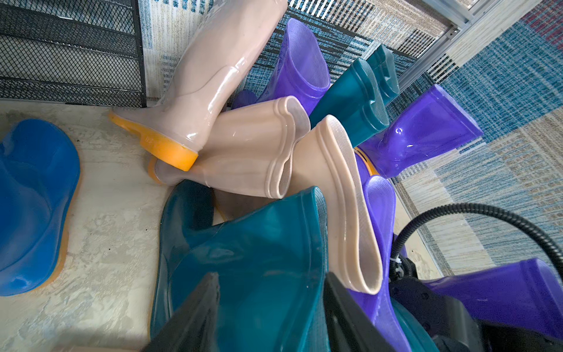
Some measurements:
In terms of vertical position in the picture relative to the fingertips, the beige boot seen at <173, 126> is further up.
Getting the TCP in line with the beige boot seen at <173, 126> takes 5.2 in left and 0.7 in up.
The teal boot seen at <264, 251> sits 4.7 in from the gripper's fingertips.
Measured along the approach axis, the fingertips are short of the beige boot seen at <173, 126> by 7.7 in.
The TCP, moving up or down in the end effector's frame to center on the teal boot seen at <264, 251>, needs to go 3.1 in down.
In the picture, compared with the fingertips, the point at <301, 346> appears lower.
